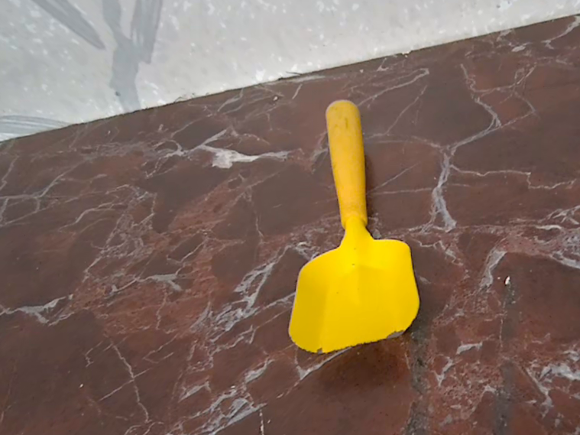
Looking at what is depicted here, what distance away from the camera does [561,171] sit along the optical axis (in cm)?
32.4

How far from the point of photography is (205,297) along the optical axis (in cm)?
35.4

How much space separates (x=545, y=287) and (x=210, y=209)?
0.249 meters

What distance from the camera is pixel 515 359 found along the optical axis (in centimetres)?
24.3

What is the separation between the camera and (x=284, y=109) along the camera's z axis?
483 mm

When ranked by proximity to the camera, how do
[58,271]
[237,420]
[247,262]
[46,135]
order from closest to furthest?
[237,420], [247,262], [58,271], [46,135]

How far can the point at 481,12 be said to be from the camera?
0.507 meters

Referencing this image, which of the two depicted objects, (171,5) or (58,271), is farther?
(171,5)

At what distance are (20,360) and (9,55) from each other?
0.313 meters

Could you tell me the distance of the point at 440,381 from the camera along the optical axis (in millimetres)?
251

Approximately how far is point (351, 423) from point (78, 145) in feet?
1.256

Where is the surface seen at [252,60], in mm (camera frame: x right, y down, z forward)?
(-27, -138, 558)

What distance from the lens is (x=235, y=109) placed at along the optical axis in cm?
50.6

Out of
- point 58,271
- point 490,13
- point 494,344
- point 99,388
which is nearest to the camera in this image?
point 494,344

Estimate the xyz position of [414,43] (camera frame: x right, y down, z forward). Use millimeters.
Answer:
(127, -161, 531)

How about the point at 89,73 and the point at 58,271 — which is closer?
the point at 58,271

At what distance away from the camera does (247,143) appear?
1.516ft

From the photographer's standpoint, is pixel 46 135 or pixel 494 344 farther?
pixel 46 135

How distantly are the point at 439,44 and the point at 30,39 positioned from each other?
36.4 cm

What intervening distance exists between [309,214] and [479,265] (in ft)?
0.427

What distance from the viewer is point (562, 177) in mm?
321

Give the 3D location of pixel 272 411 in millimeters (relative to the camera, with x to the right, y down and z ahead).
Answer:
(-9, 96, 276)

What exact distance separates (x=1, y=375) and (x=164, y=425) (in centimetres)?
12.5
